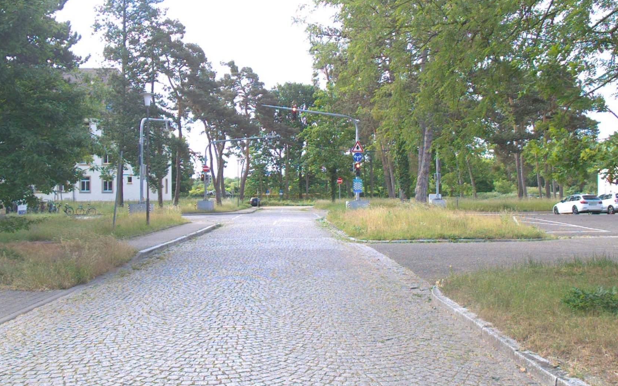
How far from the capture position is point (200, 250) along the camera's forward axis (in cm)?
1712

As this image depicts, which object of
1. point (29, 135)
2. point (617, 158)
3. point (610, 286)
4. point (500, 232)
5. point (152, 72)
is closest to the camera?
point (617, 158)

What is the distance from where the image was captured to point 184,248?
58.9 ft

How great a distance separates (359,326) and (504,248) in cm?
1071

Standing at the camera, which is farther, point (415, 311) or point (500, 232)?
point (500, 232)

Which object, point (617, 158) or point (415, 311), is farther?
point (415, 311)

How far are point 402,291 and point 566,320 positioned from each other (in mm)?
3848

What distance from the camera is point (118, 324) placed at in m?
7.16

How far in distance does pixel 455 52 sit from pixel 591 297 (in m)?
4.01

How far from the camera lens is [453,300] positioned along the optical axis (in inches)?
339

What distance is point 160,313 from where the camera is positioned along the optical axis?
25.8 feet

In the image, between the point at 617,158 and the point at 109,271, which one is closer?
the point at 617,158

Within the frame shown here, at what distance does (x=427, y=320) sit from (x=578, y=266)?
4.37 m

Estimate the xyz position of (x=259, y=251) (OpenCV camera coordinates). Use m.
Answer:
(-1.34, 1.51, 16.10)

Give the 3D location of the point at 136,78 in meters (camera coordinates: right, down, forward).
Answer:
(-15.64, -9.87, 53.72)

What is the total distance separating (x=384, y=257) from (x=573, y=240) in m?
7.81

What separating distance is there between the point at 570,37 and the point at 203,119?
51584mm

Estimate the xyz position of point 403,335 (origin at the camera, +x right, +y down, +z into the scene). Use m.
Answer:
(1.06, 1.52, 6.68)

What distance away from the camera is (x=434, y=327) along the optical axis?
23.5 ft

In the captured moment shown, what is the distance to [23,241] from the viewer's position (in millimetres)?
17501

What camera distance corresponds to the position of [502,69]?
10.2 metres

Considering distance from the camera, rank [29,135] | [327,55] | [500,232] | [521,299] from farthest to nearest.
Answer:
[500,232]
[29,135]
[327,55]
[521,299]

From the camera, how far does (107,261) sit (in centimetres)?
1300
